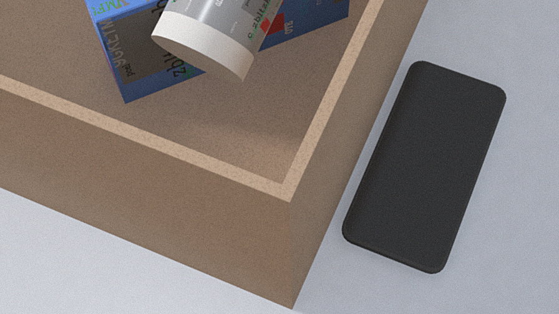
(1) Please give distance of the surface at (281, 22) from the phone seen at (425, 167). (in meters)
Solution: 0.136 m.
(2) Is distance camera to the phone seen at (425, 167) smaller than 0.8 m?
Solution: Yes.
(3) How far back is the surface at (350, 15) relative to the surface at (29, 111), as seen by the camera? (in meters)
Solution: 0.202 m.
(4) What's the camera's distance to the surface at (281, 22)? (in meters)
Solution: 0.598 m.
(5) Distance from the surface at (82, 72) to the surface at (291, 167)? (in meters)
Solution: 0.268 m.
